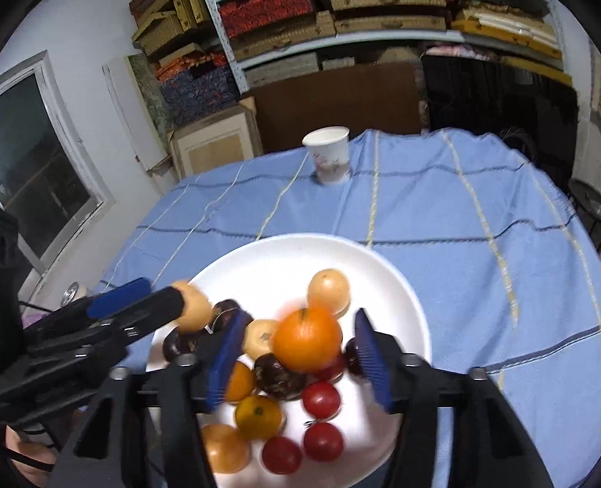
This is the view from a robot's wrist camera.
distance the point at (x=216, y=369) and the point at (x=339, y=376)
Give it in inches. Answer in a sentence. Measured in 3D, the distance from the point at (x=216, y=369) to the point at (x=339, y=376) is 4.6 inches.
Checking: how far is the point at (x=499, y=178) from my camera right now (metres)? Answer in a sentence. Measured from the camera, the point at (x=499, y=178) is 0.285 metres away.
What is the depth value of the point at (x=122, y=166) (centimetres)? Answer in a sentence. In camera coordinates, the point at (x=122, y=166) has a depth of 107.6 centimetres.
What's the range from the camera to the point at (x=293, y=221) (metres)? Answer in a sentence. The point at (x=293, y=221) sits 0.350 metres from the camera.
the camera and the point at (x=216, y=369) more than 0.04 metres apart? yes
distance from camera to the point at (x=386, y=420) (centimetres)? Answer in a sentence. In this image, the depth of the point at (x=386, y=420) is roughly 12.4 centimetres.
